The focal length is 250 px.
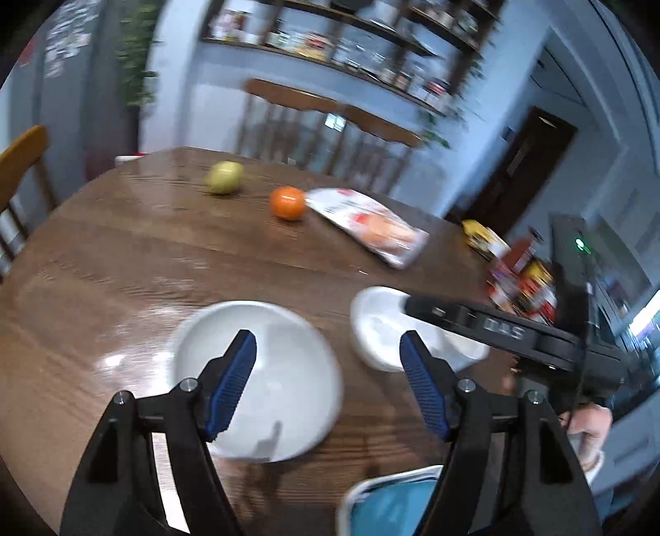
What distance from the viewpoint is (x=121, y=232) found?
27.1 centimetres

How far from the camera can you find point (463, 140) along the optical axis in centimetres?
121.8

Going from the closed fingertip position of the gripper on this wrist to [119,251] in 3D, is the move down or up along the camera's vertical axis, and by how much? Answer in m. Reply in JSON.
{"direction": "up", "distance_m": 0.058}

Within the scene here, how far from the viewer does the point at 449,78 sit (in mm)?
938

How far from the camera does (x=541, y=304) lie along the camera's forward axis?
1.408ft

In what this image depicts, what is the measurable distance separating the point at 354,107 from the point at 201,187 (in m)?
0.88

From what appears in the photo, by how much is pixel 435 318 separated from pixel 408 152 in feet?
3.94

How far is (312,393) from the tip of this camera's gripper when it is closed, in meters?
0.10

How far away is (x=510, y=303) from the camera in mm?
428

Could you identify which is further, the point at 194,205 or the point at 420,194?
the point at 420,194

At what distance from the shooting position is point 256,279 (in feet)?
1.04

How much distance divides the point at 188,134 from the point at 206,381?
1.51 metres

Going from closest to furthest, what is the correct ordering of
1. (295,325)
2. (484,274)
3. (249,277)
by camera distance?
(295,325) < (249,277) < (484,274)

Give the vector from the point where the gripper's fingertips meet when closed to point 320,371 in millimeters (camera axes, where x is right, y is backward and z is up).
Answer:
(-9, -81, -56)

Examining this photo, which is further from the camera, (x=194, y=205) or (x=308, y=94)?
(x=308, y=94)

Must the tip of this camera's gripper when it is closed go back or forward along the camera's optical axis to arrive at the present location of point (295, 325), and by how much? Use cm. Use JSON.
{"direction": "forward", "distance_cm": 9.8}

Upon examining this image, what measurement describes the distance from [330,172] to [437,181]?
739mm

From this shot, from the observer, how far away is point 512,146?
248.1 cm

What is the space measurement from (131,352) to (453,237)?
742mm

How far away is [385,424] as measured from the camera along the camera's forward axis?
0.24 meters

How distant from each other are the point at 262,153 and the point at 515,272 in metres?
1.14

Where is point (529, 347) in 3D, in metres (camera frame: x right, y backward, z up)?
(0.103, -0.097, -0.041)

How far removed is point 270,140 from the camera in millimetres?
1073

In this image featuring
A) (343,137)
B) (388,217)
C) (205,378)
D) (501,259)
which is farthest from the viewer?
(343,137)

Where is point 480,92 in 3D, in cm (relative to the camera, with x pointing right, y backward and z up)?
(84.6, -97.9, 99.8)

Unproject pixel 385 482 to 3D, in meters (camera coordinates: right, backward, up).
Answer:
(0.052, -0.173, -0.204)

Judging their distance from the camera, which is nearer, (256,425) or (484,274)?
(256,425)
